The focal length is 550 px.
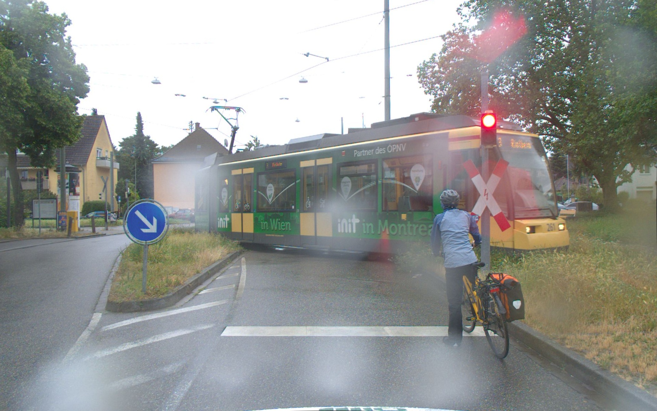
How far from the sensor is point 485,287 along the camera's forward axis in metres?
5.73

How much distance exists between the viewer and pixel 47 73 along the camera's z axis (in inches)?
1125

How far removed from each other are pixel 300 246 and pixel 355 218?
2536 mm

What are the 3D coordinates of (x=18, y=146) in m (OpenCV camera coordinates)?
(-15.41, -2.60, 27.03)

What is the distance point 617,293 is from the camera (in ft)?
22.0

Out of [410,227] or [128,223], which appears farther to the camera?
[410,227]

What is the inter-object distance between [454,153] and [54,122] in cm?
2308

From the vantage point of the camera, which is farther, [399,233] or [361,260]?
[361,260]

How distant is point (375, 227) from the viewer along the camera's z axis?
13926 millimetres

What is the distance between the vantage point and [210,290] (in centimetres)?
940

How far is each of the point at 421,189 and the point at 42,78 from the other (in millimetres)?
25660

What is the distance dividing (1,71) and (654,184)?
3030 inches

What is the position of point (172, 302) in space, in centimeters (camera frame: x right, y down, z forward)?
(-243, 145, 835)

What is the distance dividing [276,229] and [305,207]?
1.72m

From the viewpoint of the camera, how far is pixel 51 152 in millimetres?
30643

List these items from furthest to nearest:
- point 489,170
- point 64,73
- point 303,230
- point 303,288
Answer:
1. point 64,73
2. point 303,230
3. point 489,170
4. point 303,288

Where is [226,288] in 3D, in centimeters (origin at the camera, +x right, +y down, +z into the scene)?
(-180, 137, 924)

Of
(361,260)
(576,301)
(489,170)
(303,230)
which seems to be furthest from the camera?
(303,230)

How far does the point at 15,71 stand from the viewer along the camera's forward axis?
73.7 ft

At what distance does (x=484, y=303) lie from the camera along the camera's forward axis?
5.83 metres

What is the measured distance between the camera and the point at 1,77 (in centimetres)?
2134

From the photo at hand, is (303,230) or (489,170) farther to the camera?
(303,230)

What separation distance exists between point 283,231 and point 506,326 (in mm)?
12304
